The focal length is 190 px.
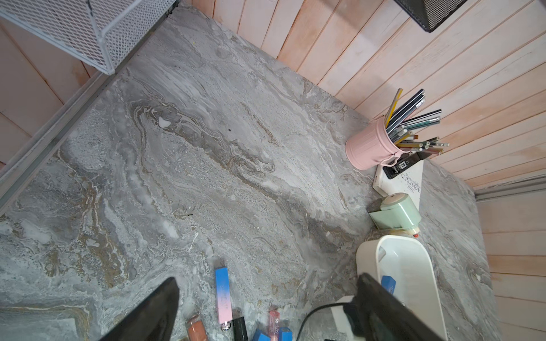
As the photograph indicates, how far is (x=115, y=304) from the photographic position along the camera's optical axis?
0.250 m

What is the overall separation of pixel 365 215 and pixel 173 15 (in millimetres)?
612

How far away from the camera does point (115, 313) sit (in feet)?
0.809

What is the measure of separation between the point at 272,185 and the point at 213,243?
14.8cm

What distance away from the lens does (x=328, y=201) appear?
16.85 inches

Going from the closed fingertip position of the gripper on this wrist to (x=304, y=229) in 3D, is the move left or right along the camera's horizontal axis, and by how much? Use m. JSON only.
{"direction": "right", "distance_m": 0.072}

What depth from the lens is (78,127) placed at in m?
0.293

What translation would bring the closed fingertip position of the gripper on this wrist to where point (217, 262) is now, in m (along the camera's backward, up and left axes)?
(-0.213, -0.083, 0.081)

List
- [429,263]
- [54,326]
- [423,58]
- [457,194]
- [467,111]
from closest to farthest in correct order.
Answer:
1. [54,326]
2. [429,263]
3. [423,58]
4. [467,111]
5. [457,194]

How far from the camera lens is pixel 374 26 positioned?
0.413 metres

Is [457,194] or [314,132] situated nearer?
[314,132]

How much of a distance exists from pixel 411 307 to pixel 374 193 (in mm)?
241

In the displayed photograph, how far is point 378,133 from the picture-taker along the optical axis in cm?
41.6

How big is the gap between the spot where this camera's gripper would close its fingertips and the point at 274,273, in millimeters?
267

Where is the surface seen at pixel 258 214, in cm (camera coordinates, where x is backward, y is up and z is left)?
(-35.9, -7.0, 1.8)

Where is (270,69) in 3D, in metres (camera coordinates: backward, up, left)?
(-0.484, 0.249, -0.006)

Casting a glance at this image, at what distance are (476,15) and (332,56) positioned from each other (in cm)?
26.0

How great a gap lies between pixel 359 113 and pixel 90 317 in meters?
0.687

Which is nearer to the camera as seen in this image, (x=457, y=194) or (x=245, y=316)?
(x=245, y=316)

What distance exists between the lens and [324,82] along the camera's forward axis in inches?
21.17

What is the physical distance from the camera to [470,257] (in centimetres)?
56.7

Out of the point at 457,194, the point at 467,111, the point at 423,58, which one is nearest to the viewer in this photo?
the point at 423,58

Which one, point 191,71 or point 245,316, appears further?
point 191,71

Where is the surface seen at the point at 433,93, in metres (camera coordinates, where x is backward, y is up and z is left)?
(-0.491, 0.195, -0.425)

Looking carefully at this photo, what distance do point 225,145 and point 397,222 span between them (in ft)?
1.277

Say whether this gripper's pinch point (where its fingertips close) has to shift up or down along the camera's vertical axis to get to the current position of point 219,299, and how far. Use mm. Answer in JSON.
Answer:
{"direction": "down", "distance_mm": 119}

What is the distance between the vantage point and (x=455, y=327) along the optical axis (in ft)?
1.520
